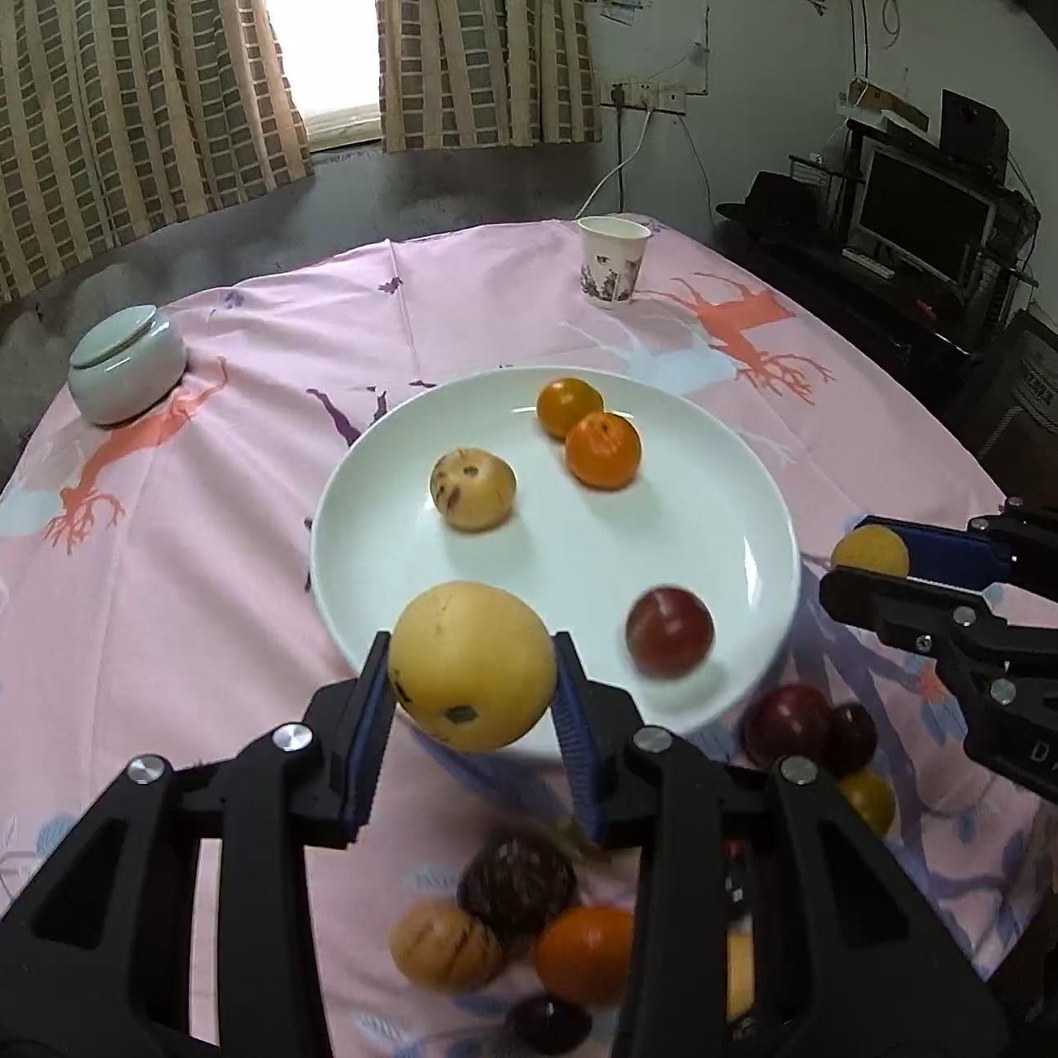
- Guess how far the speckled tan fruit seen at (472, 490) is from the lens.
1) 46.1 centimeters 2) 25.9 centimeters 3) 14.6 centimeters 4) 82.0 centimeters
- 2) 25.9 centimeters
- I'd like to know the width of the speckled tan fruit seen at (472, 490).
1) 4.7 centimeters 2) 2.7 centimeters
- 1) 4.7 centimeters
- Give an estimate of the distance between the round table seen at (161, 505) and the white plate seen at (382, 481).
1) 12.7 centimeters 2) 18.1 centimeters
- 2) 18.1 centimeters
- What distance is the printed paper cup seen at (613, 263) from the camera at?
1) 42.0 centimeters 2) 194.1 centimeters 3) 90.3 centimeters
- 1) 42.0 centimeters
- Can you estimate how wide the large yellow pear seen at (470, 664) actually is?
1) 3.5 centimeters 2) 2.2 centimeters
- 1) 3.5 centimeters
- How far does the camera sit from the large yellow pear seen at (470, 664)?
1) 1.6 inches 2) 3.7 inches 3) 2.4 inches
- 2) 3.7 inches
